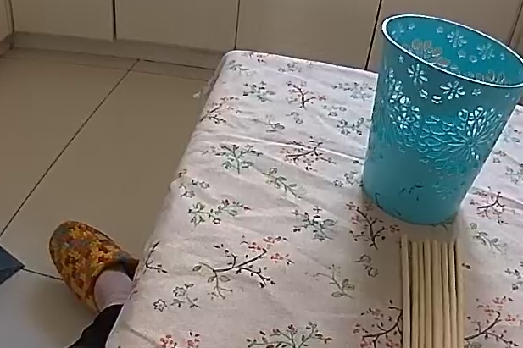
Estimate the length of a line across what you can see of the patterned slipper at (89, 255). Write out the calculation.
Real size ≈ 10.9 cm
Endpoints: (64, 281), (109, 237)
Size in pixels = √((109 - 64)² + (281 - 237)²) = 63 px
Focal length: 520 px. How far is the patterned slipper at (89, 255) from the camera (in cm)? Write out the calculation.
Depth = focal length · real size / size in pixels = 520 · 10.9 / 63 = 90.0 cm
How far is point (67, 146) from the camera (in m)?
1.198
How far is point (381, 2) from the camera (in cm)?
122.3
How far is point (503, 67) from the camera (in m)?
0.416
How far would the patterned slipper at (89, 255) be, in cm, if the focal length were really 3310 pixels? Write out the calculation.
Depth = focal length · real size / size in pixels = 3310 · 10.9 / 63 = 572.7 cm
